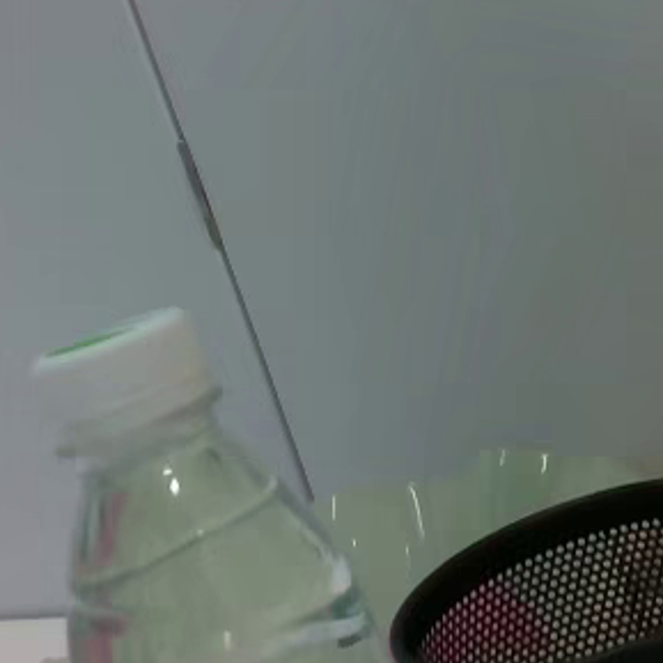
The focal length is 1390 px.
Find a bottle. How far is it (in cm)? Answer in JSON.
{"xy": [193, 570], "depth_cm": 26.1}
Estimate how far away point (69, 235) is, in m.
0.629
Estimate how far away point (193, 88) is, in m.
0.562
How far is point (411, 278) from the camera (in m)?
0.530
